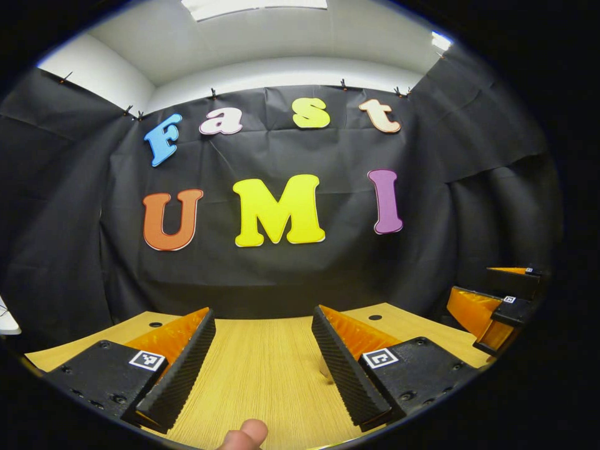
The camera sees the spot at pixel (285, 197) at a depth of 51.6 cm.
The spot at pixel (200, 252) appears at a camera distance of 49.6 cm.
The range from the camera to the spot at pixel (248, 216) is 50.4 cm.
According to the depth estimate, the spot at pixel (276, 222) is 50.6 cm from the camera.
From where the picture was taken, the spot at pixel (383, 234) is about 53.1 cm away.
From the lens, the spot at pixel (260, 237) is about 49.9 cm away.
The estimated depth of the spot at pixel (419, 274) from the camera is 53.1 cm.
